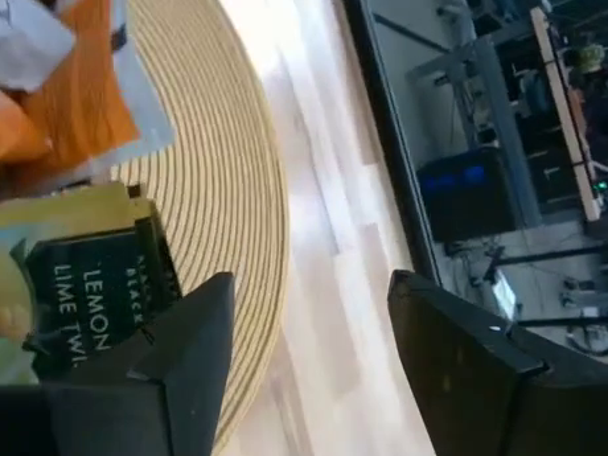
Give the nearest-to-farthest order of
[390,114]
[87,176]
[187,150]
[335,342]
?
[87,176], [187,150], [335,342], [390,114]

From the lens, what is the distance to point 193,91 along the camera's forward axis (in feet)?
0.822

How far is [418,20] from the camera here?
11.012 ft

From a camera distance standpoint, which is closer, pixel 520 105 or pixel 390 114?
pixel 390 114

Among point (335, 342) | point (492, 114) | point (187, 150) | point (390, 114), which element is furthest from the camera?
point (492, 114)

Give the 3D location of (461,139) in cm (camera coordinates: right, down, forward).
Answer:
(118.1, -66.6, 329.0)

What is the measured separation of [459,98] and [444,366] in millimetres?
3534

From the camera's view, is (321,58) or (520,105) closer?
(321,58)

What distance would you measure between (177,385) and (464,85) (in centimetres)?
340.8

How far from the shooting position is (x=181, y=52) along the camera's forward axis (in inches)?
9.78

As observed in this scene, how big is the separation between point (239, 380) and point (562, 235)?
3.531 meters

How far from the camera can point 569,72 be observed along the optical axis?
112.88 inches

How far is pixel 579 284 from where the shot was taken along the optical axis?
11.321ft

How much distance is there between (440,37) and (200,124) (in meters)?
3.964

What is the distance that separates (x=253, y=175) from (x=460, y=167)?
101.66 inches

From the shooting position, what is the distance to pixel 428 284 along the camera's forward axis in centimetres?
9.8

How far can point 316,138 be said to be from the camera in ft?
1.151

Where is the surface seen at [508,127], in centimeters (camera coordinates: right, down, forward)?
(124.7, -61.6, 269.2)

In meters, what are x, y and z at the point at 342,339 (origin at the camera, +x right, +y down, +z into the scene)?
(0.029, 0.083, 0.328)

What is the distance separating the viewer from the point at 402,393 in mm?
383

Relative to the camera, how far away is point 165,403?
5.6 cm

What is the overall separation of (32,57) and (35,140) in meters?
0.027
